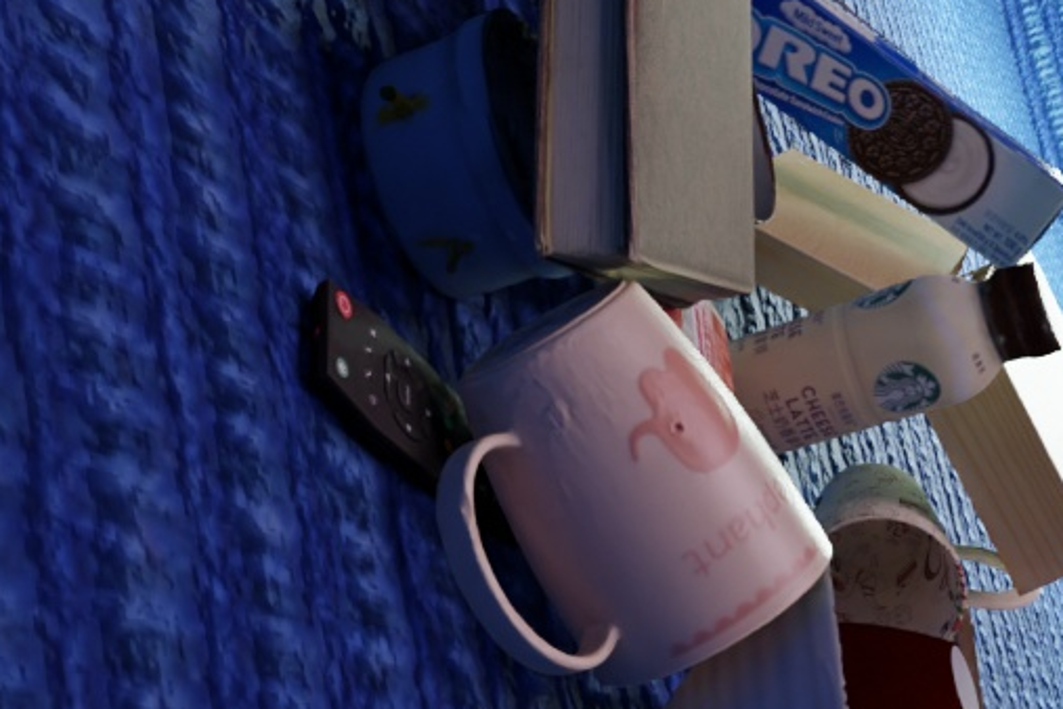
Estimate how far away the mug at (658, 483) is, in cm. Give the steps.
Opposite edges: (502, 344), (710, 657)
True size ≈ 11.2 cm
Size in pixels = √((710 − 502)² + (657 − 344)²) = 376 px
Focal length ≈ 1920 px
Depth = focal length × true size / size in pixels = 1920 × 11.2 / 376 = 57.2 cm
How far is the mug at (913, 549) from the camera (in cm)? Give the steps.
Opposite edges: (835, 594), (1038, 596)
True size ≈ 9.8 cm
Size in pixels = √((1038 − 835)² + (596 − 594)²) = 203 px
Depth = focal length × true size / size in pixels = 1920 × 9.8 / 203 = 92.7 cm
